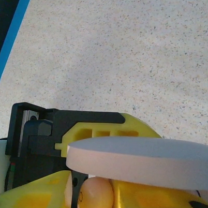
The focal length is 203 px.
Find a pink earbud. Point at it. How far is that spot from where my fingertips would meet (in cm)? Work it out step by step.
Where the fingertips would meet: at (91, 180), depth: about 9.3 cm
Pink earbud: at (95, 201), depth: about 8.3 cm
Ahead = object depth - fingertip depth = 8.3 - 9.3 = -1.0 cm
Right of the fingertips: about 0.1 cm
Down from the fingertips: about 0.5 cm
Total distance = sqrt(ahead^2 + right^2 + down^2) = sqrt((-1.0)^2 + 0.1^2 + 0.5^2) = 1.1 cm
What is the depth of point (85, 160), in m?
0.07
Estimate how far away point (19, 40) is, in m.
0.62
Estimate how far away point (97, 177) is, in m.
0.09
